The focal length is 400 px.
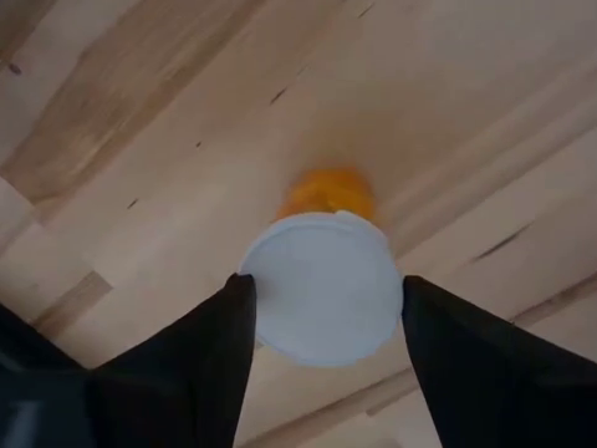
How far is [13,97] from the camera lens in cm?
16.0

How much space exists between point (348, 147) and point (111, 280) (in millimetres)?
128

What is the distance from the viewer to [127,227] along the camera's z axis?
0.180 meters

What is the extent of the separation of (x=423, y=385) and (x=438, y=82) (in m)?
0.108

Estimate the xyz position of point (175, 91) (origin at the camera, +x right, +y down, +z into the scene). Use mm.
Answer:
(-47, -51, 155)

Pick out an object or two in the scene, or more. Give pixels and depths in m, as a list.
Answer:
- white cap [322, 303]: 0.103 m

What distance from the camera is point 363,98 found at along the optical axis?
152mm

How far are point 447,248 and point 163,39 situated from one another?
14.1 centimetres

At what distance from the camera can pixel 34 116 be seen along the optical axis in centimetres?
16.2

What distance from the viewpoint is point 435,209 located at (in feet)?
0.551

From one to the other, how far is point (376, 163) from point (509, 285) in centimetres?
8.5

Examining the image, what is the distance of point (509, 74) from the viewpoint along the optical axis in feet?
0.477

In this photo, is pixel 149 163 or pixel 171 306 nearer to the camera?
pixel 149 163

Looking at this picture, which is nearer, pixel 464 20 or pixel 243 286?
pixel 243 286

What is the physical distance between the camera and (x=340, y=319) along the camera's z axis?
0.344 ft

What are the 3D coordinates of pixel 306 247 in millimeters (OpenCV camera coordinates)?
(2, 6, 99)

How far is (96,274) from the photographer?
0.628 feet
